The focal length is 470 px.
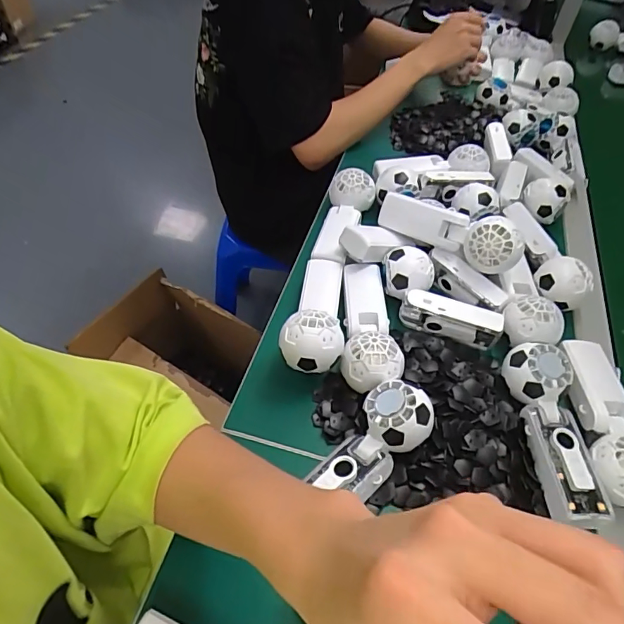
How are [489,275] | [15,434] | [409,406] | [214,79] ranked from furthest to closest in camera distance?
1. [214,79]
2. [489,275]
3. [409,406]
4. [15,434]

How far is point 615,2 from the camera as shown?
3.978 feet

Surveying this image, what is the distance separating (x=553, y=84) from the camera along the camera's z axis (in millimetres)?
848

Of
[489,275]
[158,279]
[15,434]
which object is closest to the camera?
[15,434]

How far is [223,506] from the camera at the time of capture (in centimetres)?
26.7

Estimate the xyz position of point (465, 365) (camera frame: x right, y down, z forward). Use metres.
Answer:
(0.164, 0.058, 0.504)

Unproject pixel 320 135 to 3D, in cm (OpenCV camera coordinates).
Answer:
(1.3, -27.3, 73.7)

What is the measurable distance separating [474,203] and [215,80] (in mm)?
497

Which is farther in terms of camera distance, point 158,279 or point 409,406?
point 158,279

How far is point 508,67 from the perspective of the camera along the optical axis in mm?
948

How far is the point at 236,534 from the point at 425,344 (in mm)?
326

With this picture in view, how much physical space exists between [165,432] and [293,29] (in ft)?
2.146

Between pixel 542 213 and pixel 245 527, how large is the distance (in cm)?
59.1

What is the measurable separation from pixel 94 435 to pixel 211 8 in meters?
0.725

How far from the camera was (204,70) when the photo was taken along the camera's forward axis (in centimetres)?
82.2

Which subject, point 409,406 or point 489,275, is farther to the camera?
point 489,275

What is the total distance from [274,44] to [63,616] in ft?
2.590

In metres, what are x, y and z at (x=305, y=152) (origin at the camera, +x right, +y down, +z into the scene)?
(-0.010, -0.251, 0.750)

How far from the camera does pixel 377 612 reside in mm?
136

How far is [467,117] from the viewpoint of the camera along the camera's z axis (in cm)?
81.8

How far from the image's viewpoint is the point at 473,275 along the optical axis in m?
0.551

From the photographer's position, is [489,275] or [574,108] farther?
[574,108]

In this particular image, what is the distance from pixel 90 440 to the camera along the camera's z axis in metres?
0.302
